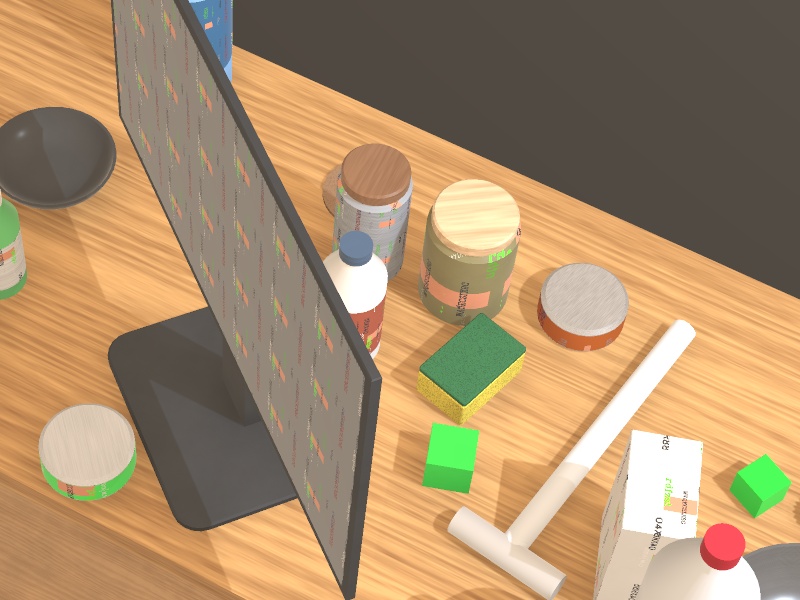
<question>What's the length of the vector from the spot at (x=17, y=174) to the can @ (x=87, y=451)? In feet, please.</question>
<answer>Taking depth into account, the spot at (x=17, y=174) and the can @ (x=87, y=451) are 1 foot apart.</answer>
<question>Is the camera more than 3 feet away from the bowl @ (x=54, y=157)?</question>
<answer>yes</answer>
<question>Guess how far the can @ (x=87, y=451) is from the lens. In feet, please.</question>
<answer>The distance between the lens and the can @ (x=87, y=451) is 6 feet.</answer>
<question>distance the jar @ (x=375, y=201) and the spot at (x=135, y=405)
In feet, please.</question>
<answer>The real-world distance between the jar @ (x=375, y=201) and the spot at (x=135, y=405) is approximately 1 foot.</answer>
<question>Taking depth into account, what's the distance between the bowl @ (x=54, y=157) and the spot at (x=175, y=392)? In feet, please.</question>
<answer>Between the bowl @ (x=54, y=157) and the spot at (x=175, y=392), the distance is 1 foot.</answer>
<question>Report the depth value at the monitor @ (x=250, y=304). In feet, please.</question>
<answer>Along the camera's viewing axis, the monitor @ (x=250, y=304) is 5 feet out.</answer>
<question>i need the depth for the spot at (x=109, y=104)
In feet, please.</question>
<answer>The estimated depth of the spot at (x=109, y=104) from the camera is 6 feet.</answer>
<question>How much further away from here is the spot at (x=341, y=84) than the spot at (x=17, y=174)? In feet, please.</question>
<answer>The additional distance from the camera to the spot at (x=341, y=84), beyond the spot at (x=17, y=174), is 2 feet.</answer>
